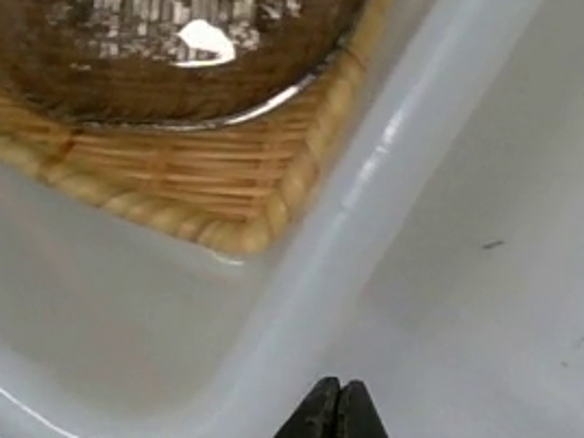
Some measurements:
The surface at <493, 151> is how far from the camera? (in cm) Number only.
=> 30.4
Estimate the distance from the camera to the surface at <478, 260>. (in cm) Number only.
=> 30.5
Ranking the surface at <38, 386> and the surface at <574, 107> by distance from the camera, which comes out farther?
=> surface at <574, 107>
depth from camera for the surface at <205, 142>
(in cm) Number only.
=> 30.3
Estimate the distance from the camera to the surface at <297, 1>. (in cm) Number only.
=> 29.2
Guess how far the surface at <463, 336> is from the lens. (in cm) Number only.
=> 30.6
